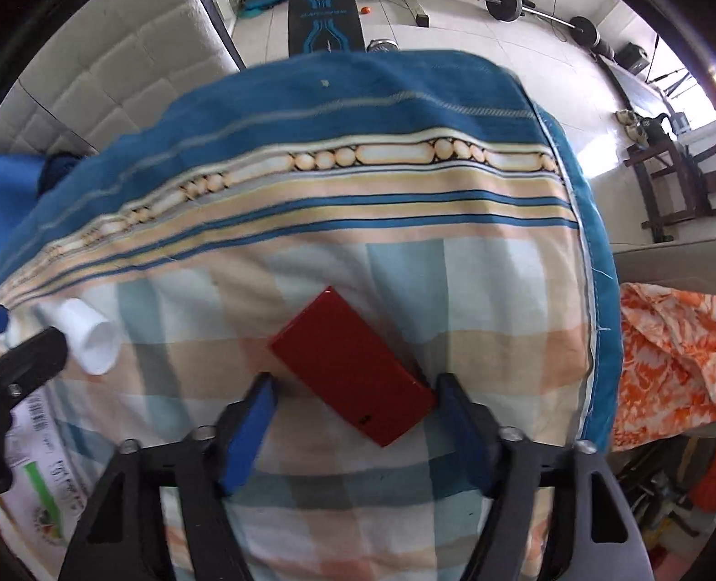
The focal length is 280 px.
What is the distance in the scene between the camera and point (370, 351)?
101 mm

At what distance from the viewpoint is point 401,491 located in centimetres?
11.3

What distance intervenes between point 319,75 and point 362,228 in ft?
0.258

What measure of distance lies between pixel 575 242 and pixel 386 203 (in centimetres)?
8.5

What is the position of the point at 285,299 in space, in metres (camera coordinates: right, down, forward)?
(-0.028, 0.003, 0.107)

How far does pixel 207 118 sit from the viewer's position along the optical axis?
0.102m

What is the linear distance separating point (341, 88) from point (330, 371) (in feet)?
0.386

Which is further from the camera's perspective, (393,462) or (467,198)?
(393,462)

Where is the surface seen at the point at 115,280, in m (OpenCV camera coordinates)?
(-0.135, -0.008, 0.112)

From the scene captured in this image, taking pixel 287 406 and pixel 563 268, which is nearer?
pixel 563 268

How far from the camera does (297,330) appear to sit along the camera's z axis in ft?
0.329

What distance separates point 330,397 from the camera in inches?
4.07

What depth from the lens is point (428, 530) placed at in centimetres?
11.2

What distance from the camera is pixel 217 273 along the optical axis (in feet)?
0.355

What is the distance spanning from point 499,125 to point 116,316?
0.702 ft

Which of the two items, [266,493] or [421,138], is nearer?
[421,138]

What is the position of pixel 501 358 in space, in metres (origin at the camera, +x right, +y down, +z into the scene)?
(0.056, 0.026, 0.097)

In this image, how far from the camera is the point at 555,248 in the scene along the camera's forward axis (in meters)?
0.094

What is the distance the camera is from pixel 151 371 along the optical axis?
115 millimetres

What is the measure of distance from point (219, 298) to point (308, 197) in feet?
0.186

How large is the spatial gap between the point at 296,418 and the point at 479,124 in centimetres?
15.1
